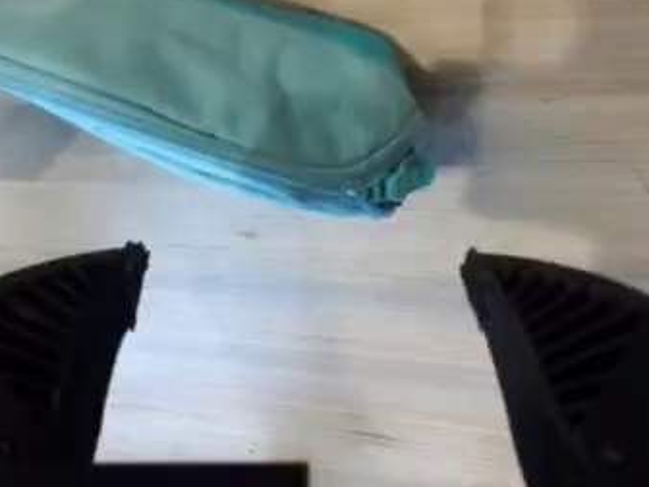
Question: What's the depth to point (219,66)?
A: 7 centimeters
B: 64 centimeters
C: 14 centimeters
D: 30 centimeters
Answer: D

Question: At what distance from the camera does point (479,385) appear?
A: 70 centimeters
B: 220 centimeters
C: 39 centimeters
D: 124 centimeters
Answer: C

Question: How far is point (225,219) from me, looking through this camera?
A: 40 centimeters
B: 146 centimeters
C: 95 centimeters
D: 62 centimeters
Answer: A

